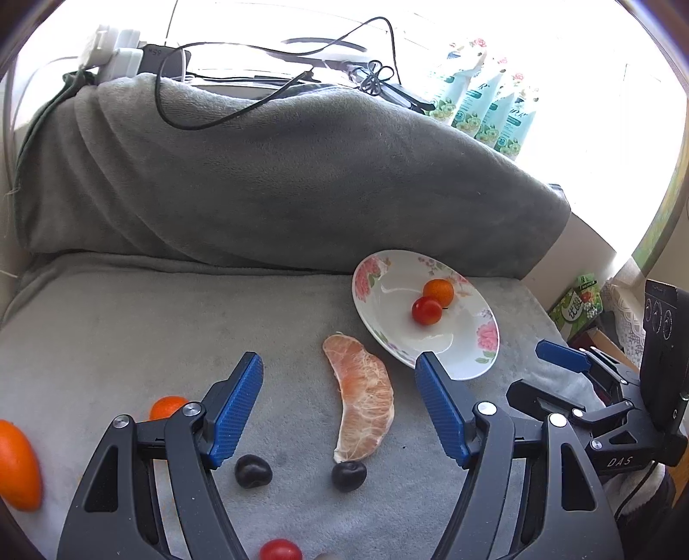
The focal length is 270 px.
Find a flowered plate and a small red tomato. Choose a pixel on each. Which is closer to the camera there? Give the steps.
Flowered plate: pixel (388, 281), depth ≈ 30.1 cm
Small red tomato: pixel (426, 312), depth ≈ 26.4 cm
Compare the depths: 26.4 < 30.1
Answer: small red tomato
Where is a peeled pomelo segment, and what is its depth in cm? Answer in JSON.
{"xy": [360, 372], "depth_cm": 19.9}
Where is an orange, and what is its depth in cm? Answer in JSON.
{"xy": [163, 407], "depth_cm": 12.6}
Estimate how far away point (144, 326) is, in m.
0.188
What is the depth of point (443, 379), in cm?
9.0
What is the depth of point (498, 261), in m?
0.380
